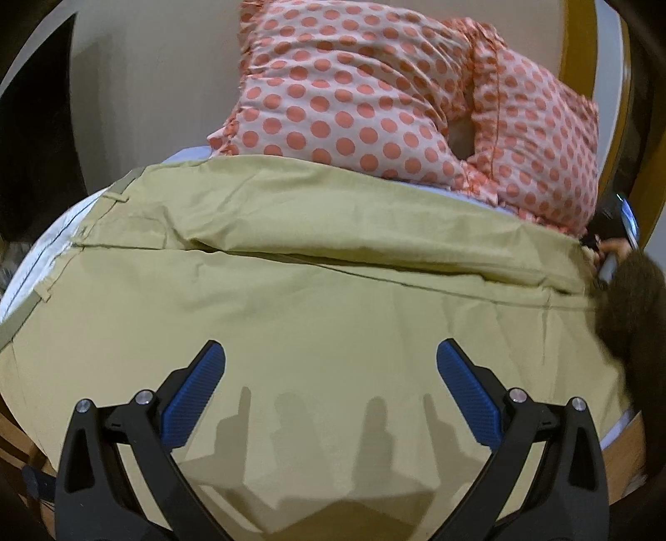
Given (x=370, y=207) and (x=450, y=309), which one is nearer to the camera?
(x=450, y=309)

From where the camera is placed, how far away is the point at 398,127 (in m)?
0.355

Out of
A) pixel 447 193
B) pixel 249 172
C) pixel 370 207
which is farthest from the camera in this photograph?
pixel 447 193

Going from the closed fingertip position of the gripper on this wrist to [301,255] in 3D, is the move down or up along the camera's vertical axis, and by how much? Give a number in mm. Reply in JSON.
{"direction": "up", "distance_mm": 51}

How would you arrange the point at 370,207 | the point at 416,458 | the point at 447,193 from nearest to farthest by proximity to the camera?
the point at 416,458
the point at 370,207
the point at 447,193

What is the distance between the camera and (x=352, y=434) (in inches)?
4.82

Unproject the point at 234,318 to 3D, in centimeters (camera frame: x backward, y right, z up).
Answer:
(-16.8, -6.9, -3.1)

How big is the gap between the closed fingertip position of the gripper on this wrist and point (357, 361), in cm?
3.8

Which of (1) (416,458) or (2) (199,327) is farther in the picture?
(2) (199,327)

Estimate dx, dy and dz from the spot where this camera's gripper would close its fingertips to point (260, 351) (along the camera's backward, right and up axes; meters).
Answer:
(-0.023, -0.046, -0.015)

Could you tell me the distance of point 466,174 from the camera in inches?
16.64

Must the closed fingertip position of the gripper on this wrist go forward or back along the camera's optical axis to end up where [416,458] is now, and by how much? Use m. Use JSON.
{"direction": "back", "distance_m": 0.019}

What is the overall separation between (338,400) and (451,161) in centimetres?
42.8

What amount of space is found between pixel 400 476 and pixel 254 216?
0.233 m

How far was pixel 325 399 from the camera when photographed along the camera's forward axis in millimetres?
137

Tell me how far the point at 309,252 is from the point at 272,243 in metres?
0.032

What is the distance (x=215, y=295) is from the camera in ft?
0.586

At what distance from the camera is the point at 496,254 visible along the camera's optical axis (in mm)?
243

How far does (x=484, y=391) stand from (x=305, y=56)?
48.4cm

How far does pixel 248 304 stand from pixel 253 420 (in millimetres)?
84

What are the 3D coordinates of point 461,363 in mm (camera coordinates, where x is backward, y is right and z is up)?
(-87, 50, -35)

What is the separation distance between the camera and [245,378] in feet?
0.456

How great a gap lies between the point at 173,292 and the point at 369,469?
0.599 ft

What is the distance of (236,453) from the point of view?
0.105 m

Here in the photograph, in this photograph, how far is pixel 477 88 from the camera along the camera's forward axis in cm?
37.7

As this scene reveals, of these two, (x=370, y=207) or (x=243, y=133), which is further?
(x=243, y=133)

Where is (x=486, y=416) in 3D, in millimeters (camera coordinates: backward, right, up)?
(-63, 50, -47)
